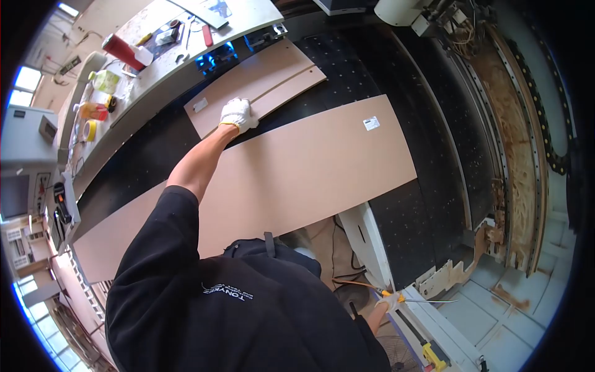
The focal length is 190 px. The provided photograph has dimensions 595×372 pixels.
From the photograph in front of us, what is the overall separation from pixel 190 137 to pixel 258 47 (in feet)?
1.529

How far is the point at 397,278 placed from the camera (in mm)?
683

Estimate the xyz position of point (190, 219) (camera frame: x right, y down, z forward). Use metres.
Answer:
(-0.154, 0.052, 0.266)

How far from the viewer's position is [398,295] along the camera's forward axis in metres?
0.624

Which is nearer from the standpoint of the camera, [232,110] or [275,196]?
[232,110]

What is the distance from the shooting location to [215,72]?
0.643m

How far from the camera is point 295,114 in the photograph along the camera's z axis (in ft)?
2.140

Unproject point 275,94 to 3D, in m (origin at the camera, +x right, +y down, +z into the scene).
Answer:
(-0.049, -0.319, 0.615)

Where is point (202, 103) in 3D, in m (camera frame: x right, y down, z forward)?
(-0.336, -0.315, 0.631)

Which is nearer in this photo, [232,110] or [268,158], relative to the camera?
[232,110]

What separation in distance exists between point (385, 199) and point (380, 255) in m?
0.238

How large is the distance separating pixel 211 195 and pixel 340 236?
1141mm

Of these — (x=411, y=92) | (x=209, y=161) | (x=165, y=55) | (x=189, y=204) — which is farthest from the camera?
(x=411, y=92)

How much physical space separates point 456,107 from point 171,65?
1.257m

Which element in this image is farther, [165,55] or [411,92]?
[411,92]

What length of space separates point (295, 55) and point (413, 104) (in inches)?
20.60

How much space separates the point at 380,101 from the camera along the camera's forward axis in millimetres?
622

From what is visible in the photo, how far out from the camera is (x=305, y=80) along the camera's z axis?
0.613 metres

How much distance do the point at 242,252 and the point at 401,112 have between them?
30.75 inches

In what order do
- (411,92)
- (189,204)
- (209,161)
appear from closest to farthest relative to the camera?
(189,204), (209,161), (411,92)

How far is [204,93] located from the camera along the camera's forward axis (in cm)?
63.1

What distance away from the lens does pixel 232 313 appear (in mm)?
197

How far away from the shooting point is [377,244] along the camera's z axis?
0.685 metres
